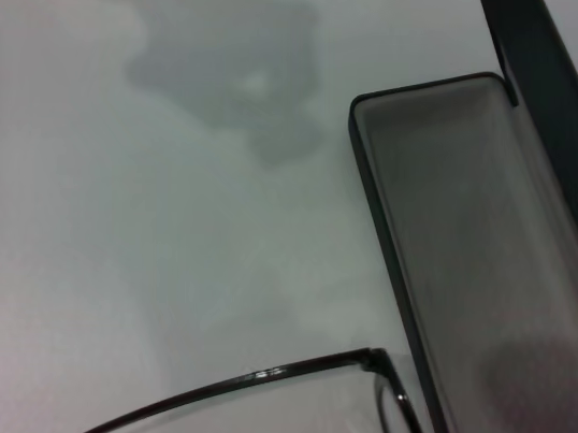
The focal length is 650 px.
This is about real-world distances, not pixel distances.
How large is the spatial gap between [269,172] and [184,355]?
0.081 m

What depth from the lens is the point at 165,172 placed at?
26.8cm

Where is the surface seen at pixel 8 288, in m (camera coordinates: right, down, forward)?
(-0.108, 0.028, 0.251)

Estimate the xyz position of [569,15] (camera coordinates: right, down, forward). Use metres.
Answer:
(0.129, -0.093, 0.305)

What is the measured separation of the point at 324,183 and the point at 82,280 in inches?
4.08

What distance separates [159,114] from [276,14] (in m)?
0.072

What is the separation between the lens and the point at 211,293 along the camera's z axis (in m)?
0.251

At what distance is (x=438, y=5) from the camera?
300mm

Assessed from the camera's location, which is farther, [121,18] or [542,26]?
[121,18]

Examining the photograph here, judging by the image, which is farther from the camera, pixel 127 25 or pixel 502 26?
pixel 127 25

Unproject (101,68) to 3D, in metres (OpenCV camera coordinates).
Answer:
(-0.082, -0.065, 0.285)

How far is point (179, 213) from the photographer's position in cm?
26.2

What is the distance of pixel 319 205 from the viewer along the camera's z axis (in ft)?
0.867

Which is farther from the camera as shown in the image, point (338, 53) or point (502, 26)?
point (338, 53)

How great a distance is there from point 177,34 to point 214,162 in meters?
0.065

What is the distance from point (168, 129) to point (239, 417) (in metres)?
0.121

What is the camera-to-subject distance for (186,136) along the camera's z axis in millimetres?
274

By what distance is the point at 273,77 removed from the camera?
0.934ft

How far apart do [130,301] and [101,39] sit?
0.396 ft

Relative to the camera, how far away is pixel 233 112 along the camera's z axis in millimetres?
279

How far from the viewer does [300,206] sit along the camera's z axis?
0.263 m
